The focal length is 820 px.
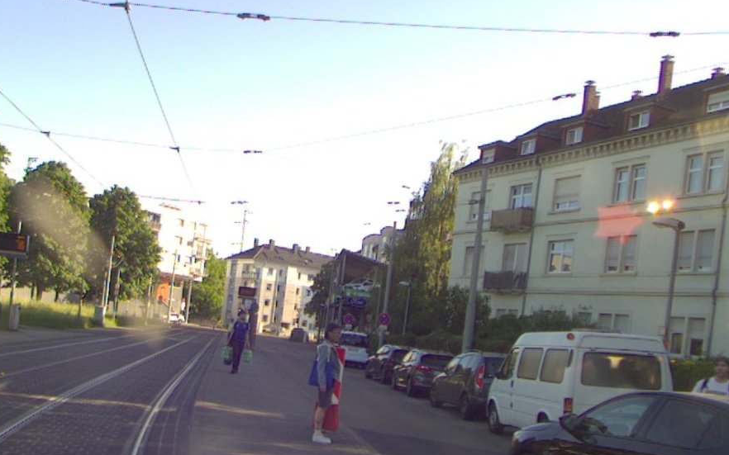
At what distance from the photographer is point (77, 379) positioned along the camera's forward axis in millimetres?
15986

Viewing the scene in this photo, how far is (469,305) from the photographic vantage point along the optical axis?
3588 cm

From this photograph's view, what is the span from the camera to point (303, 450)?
10.4 m

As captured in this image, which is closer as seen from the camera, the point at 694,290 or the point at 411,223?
the point at 694,290

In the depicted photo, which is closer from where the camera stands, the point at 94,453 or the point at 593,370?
the point at 94,453

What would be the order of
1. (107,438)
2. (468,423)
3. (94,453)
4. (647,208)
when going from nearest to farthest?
(94,453), (107,438), (468,423), (647,208)

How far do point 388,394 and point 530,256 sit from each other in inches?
1003

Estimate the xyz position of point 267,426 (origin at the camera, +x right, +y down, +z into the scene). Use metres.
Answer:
(-1.46, 2.88, 12.00)

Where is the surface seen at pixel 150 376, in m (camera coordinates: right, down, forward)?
(-5.23, 3.51, 19.27)

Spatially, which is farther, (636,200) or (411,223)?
(411,223)

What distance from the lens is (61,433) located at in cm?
900

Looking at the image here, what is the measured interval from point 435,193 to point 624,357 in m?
46.2

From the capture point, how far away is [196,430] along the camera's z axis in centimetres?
1065

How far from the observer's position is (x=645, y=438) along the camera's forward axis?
702cm

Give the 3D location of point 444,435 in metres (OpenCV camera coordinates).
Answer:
(1.52, 3.92, 15.95)

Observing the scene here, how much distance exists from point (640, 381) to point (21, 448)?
36.2 feet

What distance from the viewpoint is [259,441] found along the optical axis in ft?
34.6

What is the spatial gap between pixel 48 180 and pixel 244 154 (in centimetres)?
6098

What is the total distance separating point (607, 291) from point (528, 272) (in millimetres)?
6246

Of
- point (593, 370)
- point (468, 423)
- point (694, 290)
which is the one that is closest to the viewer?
point (593, 370)

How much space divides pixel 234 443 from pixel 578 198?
40436 mm

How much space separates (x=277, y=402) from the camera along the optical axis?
16201mm

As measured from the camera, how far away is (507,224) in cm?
5132
